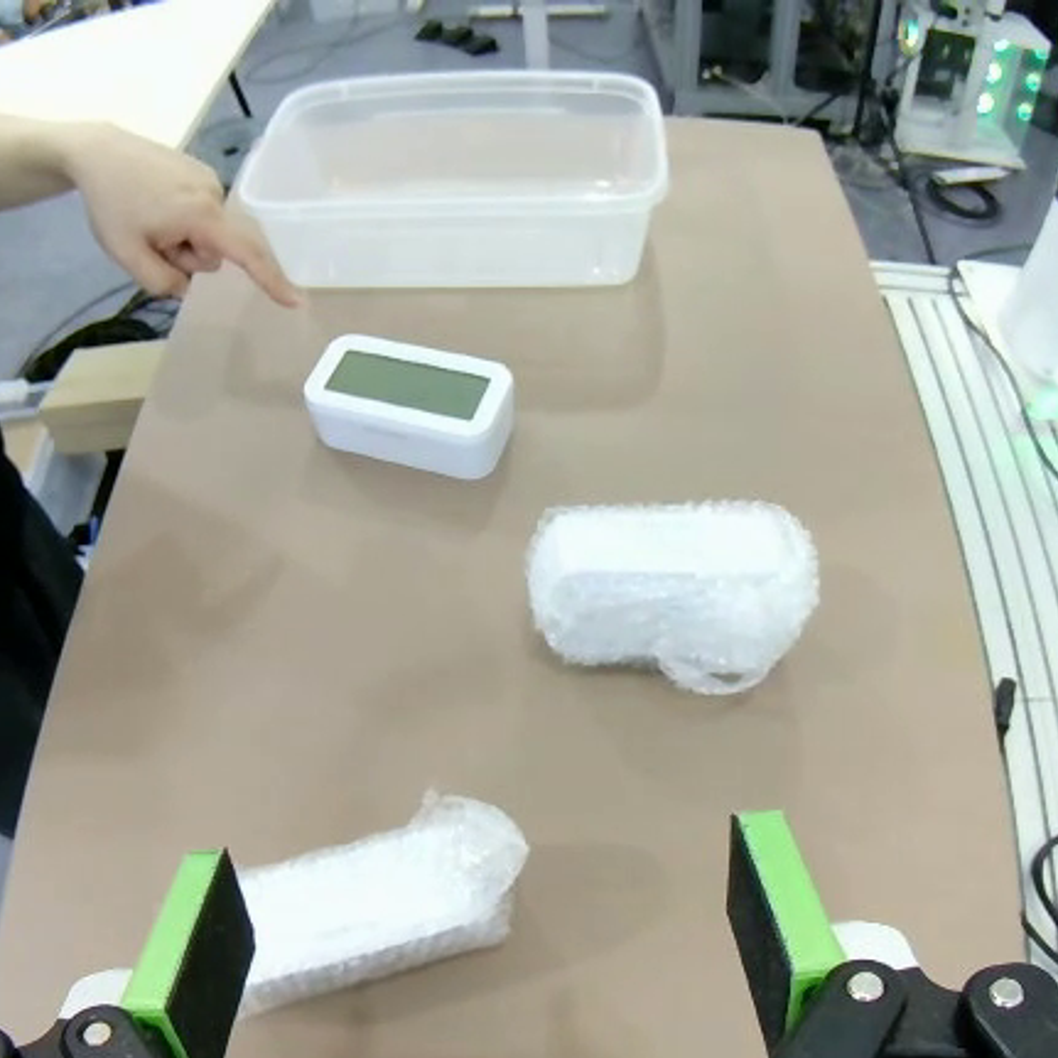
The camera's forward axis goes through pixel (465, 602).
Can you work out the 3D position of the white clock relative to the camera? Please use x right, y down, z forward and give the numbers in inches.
(-2.1, -5.2, 22.7)
